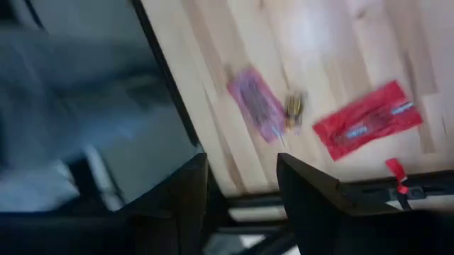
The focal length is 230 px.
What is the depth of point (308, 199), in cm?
7.6
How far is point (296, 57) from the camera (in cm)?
30.1
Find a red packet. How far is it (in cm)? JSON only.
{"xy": [380, 115], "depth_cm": 27.8}
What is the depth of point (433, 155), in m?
0.269
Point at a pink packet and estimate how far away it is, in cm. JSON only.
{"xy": [260, 106], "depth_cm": 34.4}
